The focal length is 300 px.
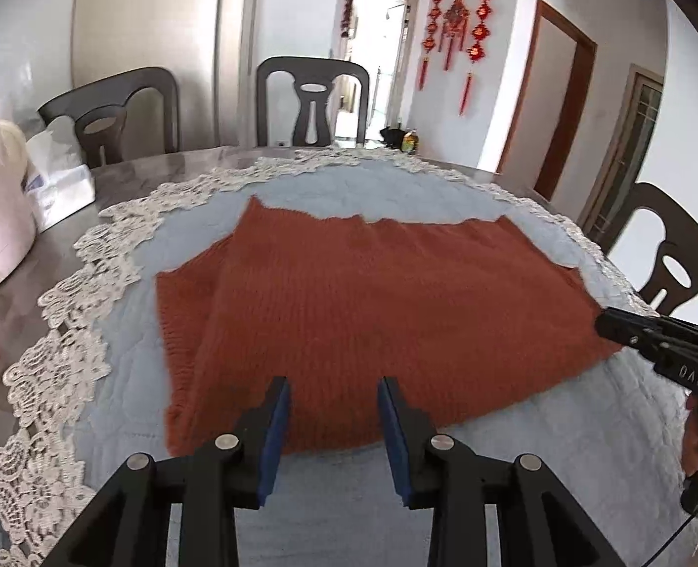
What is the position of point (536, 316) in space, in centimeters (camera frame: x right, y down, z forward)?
(15.3, 2.4, 21.4)

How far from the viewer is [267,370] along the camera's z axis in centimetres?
13.7

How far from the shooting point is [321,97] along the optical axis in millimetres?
900

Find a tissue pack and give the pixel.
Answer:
[60, 182]

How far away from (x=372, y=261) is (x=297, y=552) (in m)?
0.195

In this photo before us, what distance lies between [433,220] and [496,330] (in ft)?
0.540

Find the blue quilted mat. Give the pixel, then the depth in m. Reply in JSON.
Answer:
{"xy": [114, 400], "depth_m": 0.123}

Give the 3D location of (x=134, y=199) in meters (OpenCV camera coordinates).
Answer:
(-0.262, -0.110, 0.298)

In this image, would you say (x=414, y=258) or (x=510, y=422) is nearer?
(x=510, y=422)

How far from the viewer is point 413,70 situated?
2768 millimetres

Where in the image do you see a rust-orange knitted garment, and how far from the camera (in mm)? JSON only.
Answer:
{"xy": [366, 311], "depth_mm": 182}

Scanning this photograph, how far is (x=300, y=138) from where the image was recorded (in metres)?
0.963

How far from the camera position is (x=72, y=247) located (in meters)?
0.221

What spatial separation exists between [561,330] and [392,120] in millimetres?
3639

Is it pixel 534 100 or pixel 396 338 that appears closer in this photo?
pixel 396 338

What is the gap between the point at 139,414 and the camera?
0.122 meters

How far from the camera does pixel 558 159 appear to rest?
2.253 m

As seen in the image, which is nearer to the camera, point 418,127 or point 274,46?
point 274,46

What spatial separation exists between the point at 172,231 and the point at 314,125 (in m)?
0.877

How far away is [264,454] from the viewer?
70 mm
